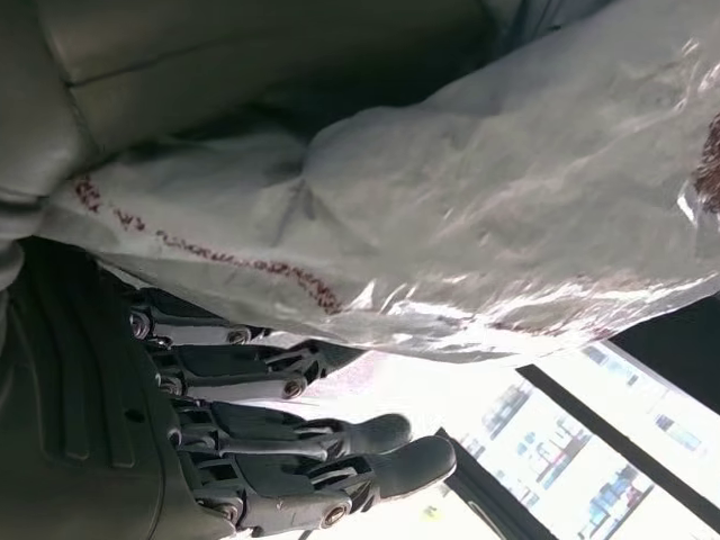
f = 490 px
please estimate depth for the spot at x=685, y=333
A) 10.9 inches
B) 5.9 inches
A)

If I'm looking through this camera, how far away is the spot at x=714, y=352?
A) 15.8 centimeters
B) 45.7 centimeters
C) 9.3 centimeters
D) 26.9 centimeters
D)

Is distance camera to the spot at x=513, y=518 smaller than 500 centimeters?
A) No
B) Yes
B)

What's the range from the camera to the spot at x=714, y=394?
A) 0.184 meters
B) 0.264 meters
B)

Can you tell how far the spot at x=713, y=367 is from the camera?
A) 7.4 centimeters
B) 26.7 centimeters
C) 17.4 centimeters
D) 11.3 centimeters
B)

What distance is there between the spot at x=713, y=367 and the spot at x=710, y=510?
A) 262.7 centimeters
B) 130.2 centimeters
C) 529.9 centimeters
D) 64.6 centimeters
A)

